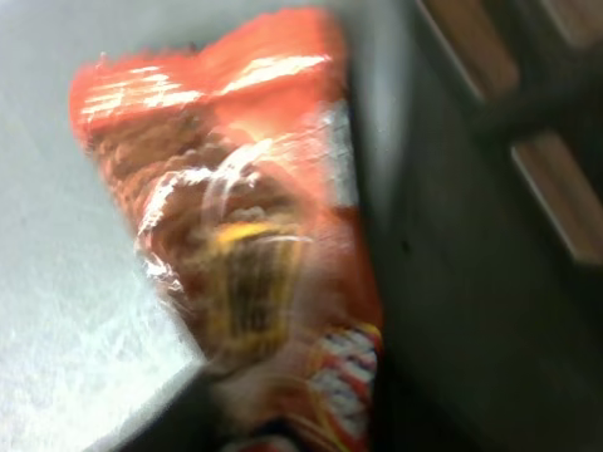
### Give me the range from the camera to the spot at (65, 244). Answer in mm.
about 115 millimeters

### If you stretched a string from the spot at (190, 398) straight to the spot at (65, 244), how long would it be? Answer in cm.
about 7.1 centimeters

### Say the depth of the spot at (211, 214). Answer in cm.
about 8.6 centimeters

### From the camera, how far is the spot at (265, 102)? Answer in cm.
about 9.2 centimeters

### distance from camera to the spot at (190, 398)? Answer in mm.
about 69 millimeters

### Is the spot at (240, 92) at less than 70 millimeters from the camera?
no

